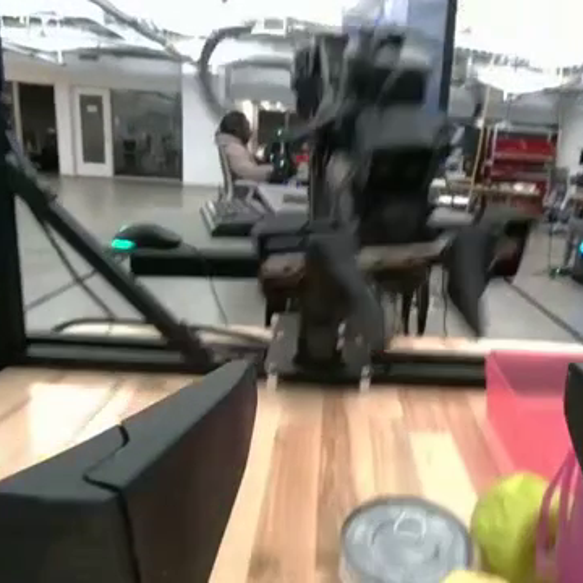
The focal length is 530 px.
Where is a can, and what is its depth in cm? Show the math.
Position in the image: (405, 543)
Endpoints: (342, 539), (470, 539)
Span in pixels = 470 - 342 = 128 px
True span ≈ 8.3 cm
Distance = focal length × true span / span in pixels = 530 × 8.3 / 128 = 34.4 cm
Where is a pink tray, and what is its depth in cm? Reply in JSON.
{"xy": [525, 373], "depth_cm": 61.2}
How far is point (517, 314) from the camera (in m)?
3.762
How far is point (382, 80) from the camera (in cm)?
34.9
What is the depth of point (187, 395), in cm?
8.5
